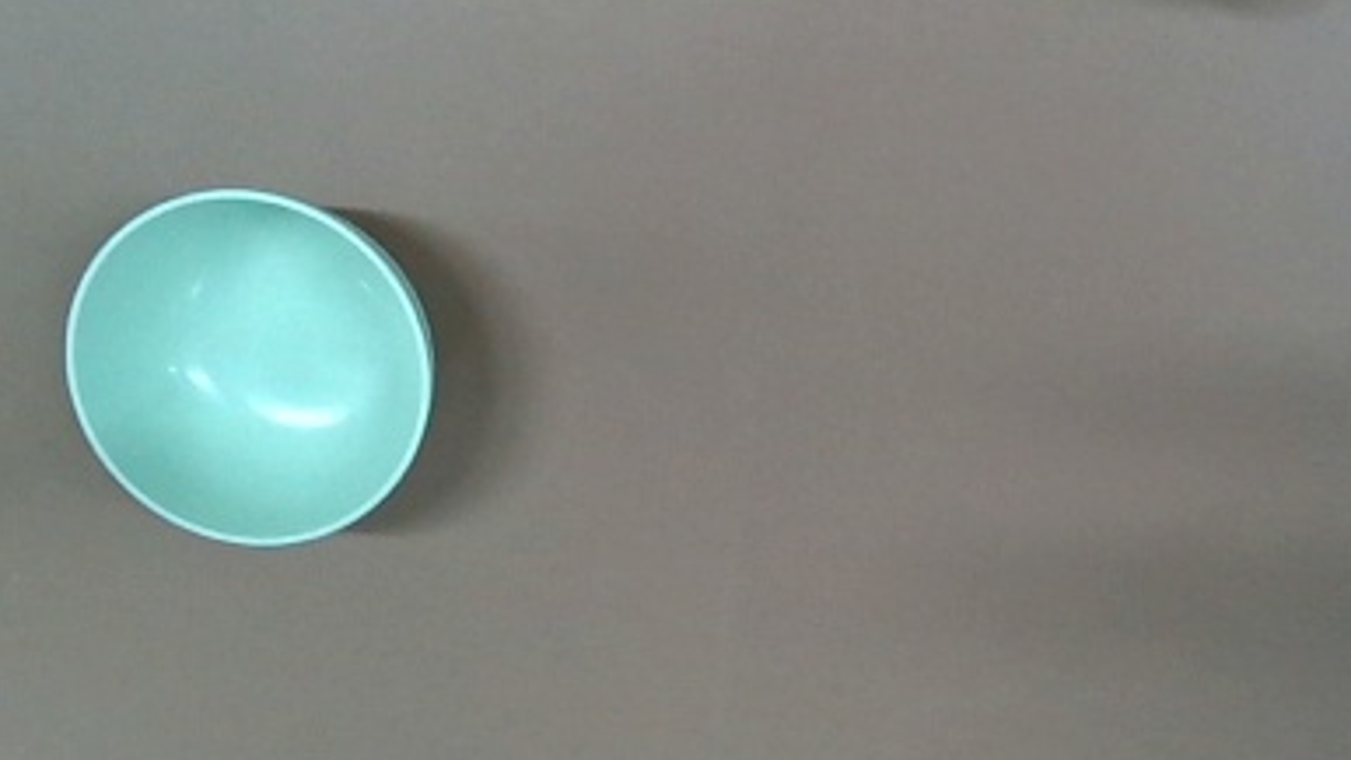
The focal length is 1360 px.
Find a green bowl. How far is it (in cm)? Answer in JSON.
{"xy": [250, 348], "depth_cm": 54.6}
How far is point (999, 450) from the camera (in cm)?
55.6
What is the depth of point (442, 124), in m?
0.533
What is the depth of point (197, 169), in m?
0.538
